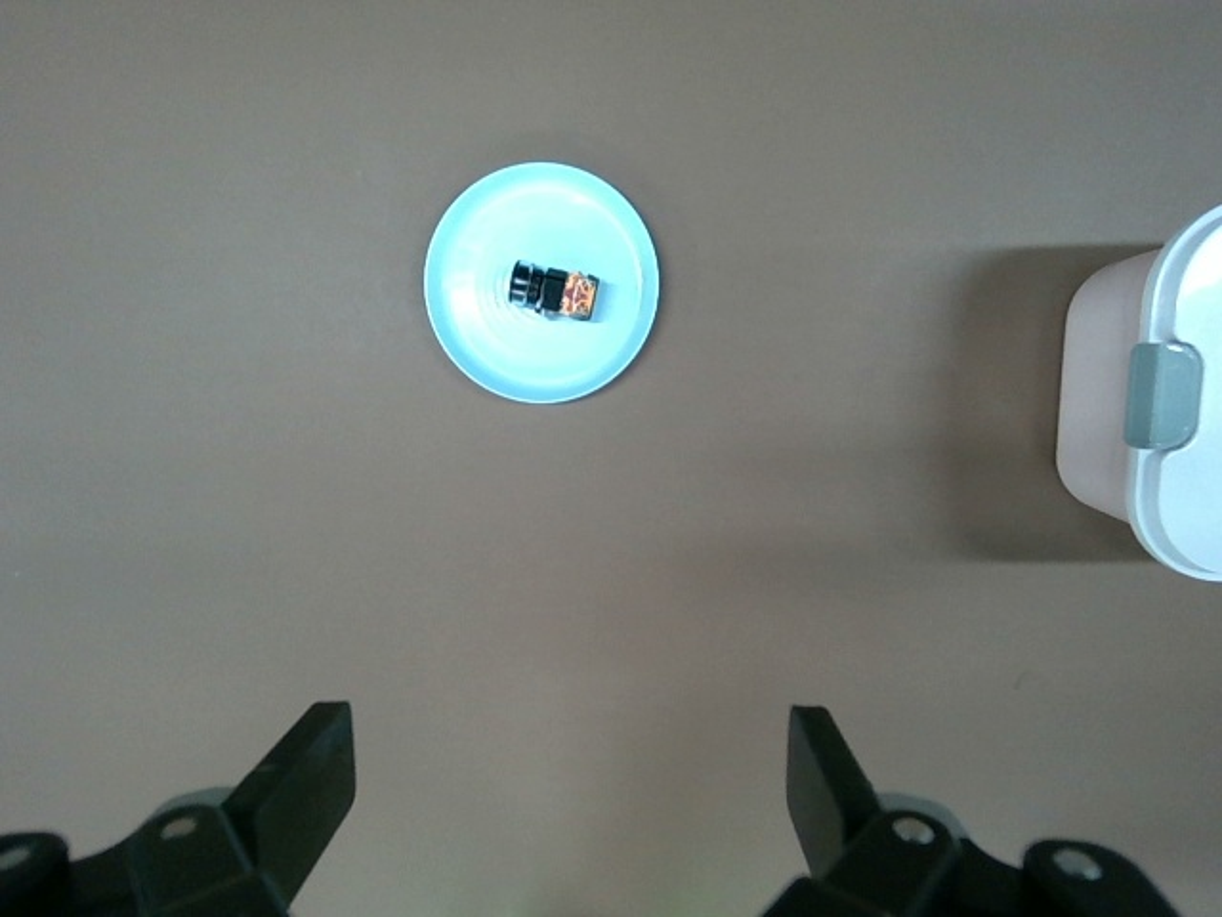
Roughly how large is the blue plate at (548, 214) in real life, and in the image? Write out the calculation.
True size ≈ 18.5 cm
Edges: (541, 163), (541, 402)
Apparent size = 402 - 163 = 239 px
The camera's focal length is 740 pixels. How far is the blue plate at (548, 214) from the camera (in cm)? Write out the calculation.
Depth = focal length × true size / apparent size = 740 × 18.5 / 239 = 57.3 cm
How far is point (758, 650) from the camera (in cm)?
63.8
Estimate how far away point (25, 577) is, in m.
0.643
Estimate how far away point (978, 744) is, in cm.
64.5
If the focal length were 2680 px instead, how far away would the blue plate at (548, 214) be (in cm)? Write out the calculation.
Depth = focal length × true size / apparent size = 2680 × 18.5 / 239 = 207.4 cm
